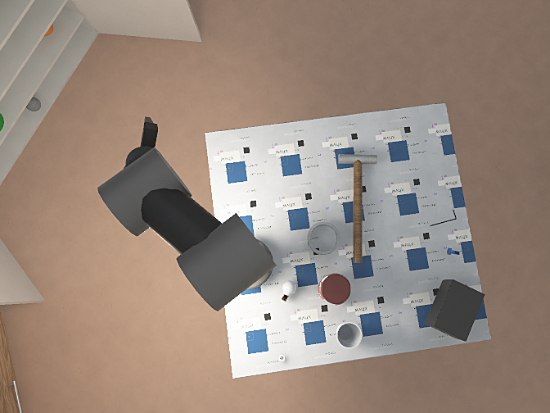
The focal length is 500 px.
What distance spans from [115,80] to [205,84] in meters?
0.376

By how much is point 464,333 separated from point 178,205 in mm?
855

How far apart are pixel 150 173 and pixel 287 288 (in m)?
0.636

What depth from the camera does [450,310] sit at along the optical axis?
1287 millimetres

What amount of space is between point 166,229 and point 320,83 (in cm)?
149.5

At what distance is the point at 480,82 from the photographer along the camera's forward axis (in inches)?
83.97

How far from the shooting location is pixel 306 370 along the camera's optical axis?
1.967m

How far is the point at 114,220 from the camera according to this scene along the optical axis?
6.856 feet

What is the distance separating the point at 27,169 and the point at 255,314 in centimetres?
129.2

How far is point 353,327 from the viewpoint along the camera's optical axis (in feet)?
4.402

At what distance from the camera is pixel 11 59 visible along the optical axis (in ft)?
6.229

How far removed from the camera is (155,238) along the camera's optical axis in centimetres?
207.2

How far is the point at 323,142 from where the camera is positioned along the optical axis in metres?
1.467

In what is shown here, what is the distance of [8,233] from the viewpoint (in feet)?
6.874

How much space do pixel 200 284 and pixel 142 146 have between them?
14.40 inches

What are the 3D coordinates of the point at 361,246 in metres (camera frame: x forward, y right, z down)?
(1.393, 0.242, 0.111)

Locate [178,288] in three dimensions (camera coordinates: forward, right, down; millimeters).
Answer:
(2036, -381, 328)

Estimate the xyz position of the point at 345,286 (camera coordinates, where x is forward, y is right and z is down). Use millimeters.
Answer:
(1295, 184, 207)
